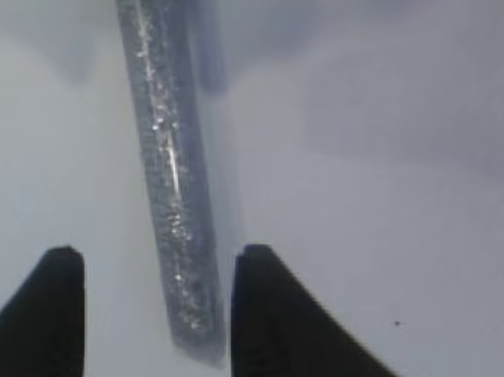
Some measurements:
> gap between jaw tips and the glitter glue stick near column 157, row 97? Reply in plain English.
2.1 inches away.
